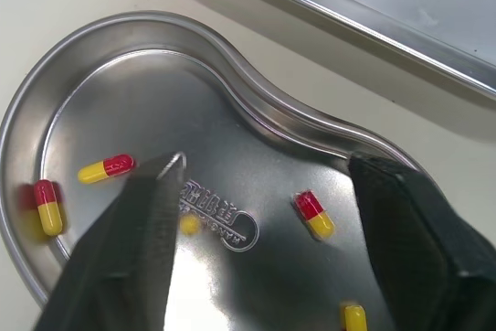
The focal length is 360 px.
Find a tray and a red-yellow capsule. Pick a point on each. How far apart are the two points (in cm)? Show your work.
Tray: at (146, 85), depth: about 15.9 cm
Red-yellow capsule: at (321, 225), depth: about 13.6 cm
Offset across the image: about 9.1 cm
Depth offset = 15.9 - 13.6 = 2.3 cm
Straight-line distance = sqrt(offset across the image^2 + depth offset^2) = sqrt(9.1^2 + 2.3^2) = 9.4 cm
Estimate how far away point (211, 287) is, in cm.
13.8
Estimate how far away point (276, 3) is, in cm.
16.6
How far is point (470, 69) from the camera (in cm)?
13.2
